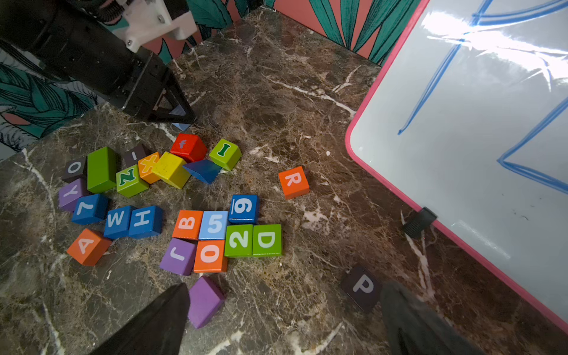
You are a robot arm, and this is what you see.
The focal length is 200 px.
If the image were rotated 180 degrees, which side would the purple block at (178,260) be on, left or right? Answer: Right.
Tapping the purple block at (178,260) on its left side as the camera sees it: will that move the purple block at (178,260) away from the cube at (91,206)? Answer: Yes.
